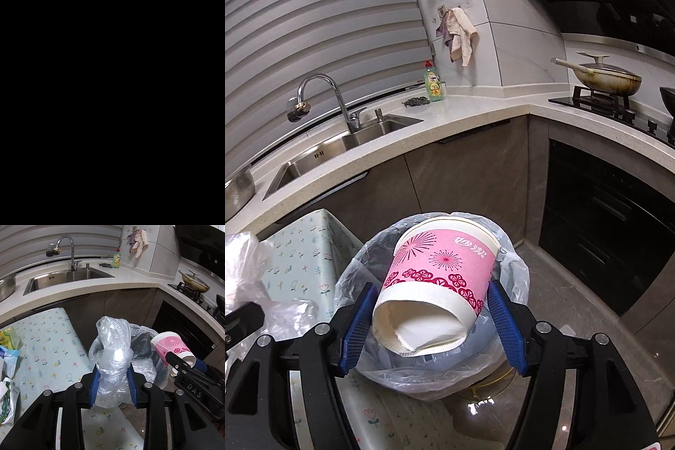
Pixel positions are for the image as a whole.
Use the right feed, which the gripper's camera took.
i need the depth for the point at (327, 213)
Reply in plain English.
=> The camera is separated from the point at (327, 213) by 466 millimetres.
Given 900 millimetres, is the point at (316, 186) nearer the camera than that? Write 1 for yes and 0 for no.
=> 1
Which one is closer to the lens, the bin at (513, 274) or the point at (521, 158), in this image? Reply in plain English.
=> In the depth comparison of the bin at (513, 274) and the point at (521, 158), the closer one is the bin at (513, 274).
